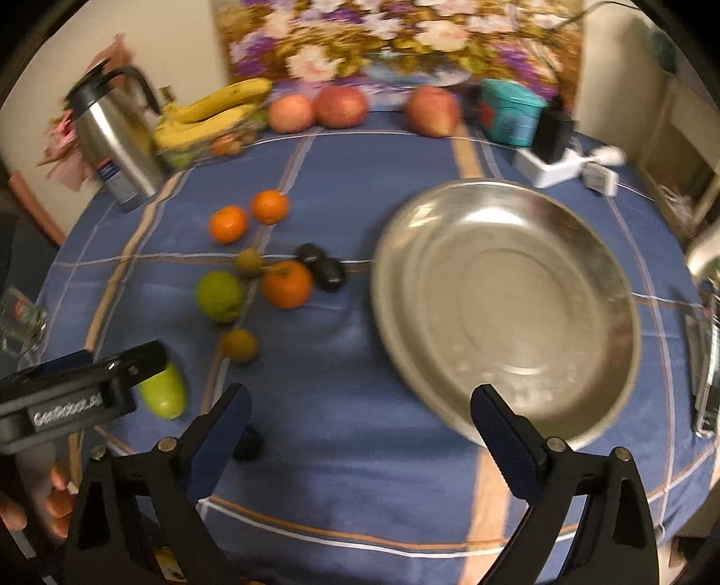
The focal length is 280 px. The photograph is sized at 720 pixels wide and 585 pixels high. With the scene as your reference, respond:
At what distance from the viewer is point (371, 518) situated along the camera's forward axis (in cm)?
13.8

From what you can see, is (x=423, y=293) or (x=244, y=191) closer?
(x=423, y=293)

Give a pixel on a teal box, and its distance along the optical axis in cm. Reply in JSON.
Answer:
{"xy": [511, 113], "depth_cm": 25.3}

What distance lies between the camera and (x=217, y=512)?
0.464ft

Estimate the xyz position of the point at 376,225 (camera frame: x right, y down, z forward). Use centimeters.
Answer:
(1.6, -7.6, 24.1)

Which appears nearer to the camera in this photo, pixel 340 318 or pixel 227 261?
pixel 340 318

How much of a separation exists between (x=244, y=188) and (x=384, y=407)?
289 mm

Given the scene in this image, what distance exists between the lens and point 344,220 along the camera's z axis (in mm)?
248

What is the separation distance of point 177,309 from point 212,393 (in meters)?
0.097

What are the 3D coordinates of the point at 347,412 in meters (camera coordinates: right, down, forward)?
(-0.008, 0.069, 0.173)

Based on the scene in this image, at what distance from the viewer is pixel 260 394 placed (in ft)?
0.604

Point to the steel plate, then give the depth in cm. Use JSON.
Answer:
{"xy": [506, 311], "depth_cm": 19.5}

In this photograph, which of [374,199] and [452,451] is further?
[374,199]

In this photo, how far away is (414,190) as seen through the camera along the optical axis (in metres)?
0.256

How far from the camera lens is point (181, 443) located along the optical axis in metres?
0.062

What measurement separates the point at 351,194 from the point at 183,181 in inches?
11.31

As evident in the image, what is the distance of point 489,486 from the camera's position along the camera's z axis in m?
0.138

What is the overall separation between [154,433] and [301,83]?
50.4cm

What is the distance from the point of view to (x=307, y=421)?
173mm
